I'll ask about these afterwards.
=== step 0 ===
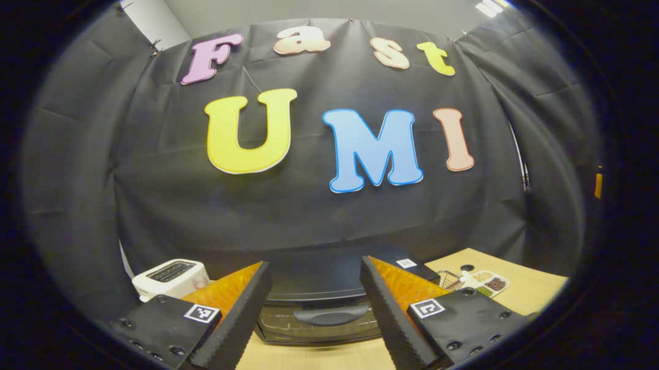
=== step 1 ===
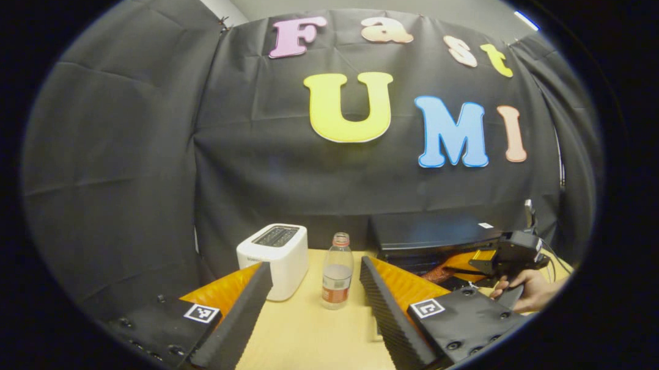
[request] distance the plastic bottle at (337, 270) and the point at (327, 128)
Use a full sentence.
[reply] The direct distance between the plastic bottle at (337, 270) and the point at (327, 128) works out to 54.4 cm.
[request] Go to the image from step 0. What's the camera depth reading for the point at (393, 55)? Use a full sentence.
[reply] The distance from the camera to the point at (393, 55) is 72.4 cm.
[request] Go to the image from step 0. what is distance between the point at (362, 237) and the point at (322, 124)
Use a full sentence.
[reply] The 3D distance between the point at (362, 237) and the point at (322, 124) comes to 46.2 cm.
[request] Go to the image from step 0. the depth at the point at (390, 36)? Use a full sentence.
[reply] From the lens, the point at (390, 36) is about 73.3 cm away.
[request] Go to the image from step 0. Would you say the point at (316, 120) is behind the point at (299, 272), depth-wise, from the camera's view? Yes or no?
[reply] Yes
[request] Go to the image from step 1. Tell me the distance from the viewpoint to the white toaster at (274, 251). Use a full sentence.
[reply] Seen from the camera, the white toaster at (274, 251) lies at a depth of 38.4 cm.
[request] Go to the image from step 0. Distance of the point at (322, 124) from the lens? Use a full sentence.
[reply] The point at (322, 124) sits 64.3 cm from the camera.
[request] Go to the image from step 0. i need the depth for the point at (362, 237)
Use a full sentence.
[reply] The distance from the camera to the point at (362, 237) is 64.6 cm.
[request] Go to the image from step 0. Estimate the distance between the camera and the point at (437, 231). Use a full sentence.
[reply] The depth at the point at (437, 231) is 69.4 cm.
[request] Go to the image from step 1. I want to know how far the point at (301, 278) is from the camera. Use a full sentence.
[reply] The distance from the camera to the point at (301, 278) is 50.3 cm.
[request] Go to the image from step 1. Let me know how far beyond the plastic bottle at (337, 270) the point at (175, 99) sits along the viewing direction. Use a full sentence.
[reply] The point at (175, 99) is more remote from the camera than the plastic bottle at (337, 270) by 17.3 cm.
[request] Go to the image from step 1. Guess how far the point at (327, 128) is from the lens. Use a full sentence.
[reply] The point at (327, 128) lies at roughly 69.3 cm from the camera.
